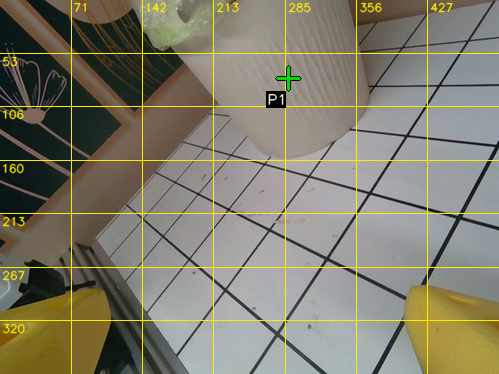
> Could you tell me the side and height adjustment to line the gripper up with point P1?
Right by 4.6cm; up by 2.6cm.
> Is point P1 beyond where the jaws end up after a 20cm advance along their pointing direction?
Yes.
